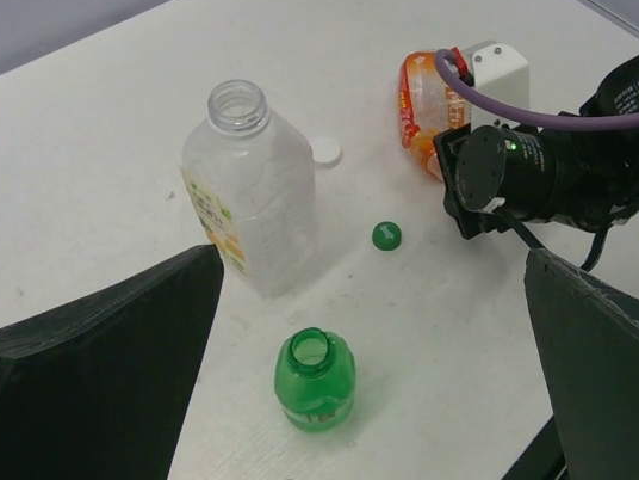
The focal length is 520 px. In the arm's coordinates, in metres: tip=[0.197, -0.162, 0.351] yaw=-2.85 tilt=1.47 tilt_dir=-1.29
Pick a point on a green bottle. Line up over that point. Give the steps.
Green bottle: at (316, 371)
Where the gripper would land: (341, 442)
Error right in the image ≈ -0.020 m
Error up in the image ≈ 0.019 m
Image right, in the arm's axes = (cos(yaw), sin(yaw)) = (cos(-2.85), sin(-2.85)) = (-0.958, -0.287)
Image up, in the arm's axes = (-sin(yaw), cos(yaw)) = (0.287, -0.958)
Move = error right * image right + error up * image up = -0.020 * (-0.958, -0.287) + 0.019 * (0.287, -0.958) = (0.025, -0.012) m
Goal = tip + move = (0.197, -0.162) + (0.025, -0.012) = (0.222, -0.174) m
Distance to move = sqrt(0.025^2 + (-0.012)^2) = 0.028 m
Lined up already (within 0.02 m)? 0.028 >= 0.02, so no
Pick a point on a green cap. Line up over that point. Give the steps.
Green cap: at (386, 234)
Where the gripper would land: (341, 442)
Error right in the image ≈ 0.034 m
Error up in the image ≈ 0.194 m
Image right, in the arm's axes = (cos(yaw), sin(yaw)) = (cos(-2.85), sin(-2.85)) = (-0.958, -0.287)
Image up, in the arm's axes = (-sin(yaw), cos(yaw)) = (0.287, -0.958)
Move = error right * image right + error up * image up = 0.034 * (-0.958, -0.287) + 0.194 * (0.287, -0.958) = (0.023, -0.196) m
Goal = tip + move = (0.197, -0.162) + (0.023, -0.196) = (0.220, -0.358) m
Distance to move = sqrt(0.023^2 + (-0.196)^2) = 0.197 m
Lined up already (within 0.02 m)? 0.197 >= 0.02, so no
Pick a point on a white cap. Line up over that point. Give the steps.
White cap: at (327, 152)
Where the gripper would land: (341, 442)
Error right in the image ≈ -0.034 m
Error up in the image ≈ 0.298 m
Image right, in the arm's axes = (cos(yaw), sin(yaw)) = (cos(-2.85), sin(-2.85)) = (-0.958, -0.287)
Image up, in the arm's axes = (-sin(yaw), cos(yaw)) = (0.287, -0.958)
Move = error right * image right + error up * image up = -0.034 * (-0.958, -0.287) + 0.298 * (0.287, -0.958) = (0.118, -0.276) m
Goal = tip + move = (0.197, -0.162) + (0.118, -0.276) = (0.315, -0.438) m
Distance to move = sqrt(0.118^2 + (-0.276)^2) = 0.300 m
Lined up already (within 0.02 m)? 0.300 >= 0.02, so no
